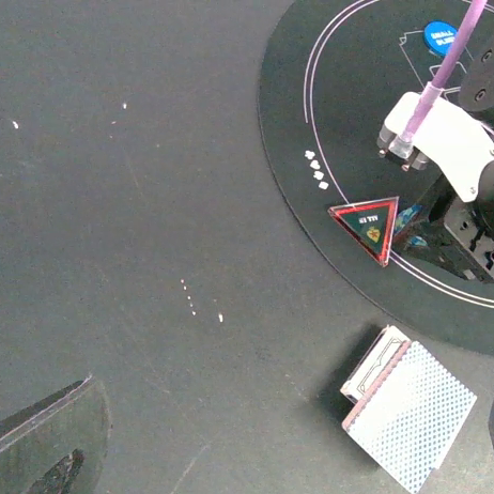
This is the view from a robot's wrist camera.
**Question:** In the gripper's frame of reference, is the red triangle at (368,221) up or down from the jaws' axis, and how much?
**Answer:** 60 millimeters down

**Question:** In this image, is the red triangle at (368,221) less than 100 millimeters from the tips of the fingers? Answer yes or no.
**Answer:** No

